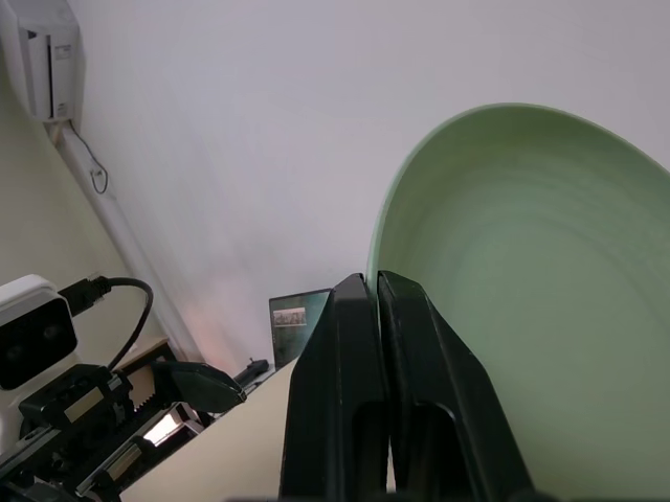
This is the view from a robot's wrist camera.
Taking depth into account, the point at (508, 361) and the point at (384, 60) are 0.613 m apart.
The camera depth at the point at (226, 409) is 0.222 m.
In camera coordinates, the point at (508, 361) has a depth of 0.133 m.
Comparing the point at (597, 162) with the point at (384, 60), the nearer to the camera is the point at (597, 162).
The distance from the camera to the point at (575, 352) is 0.143 m.
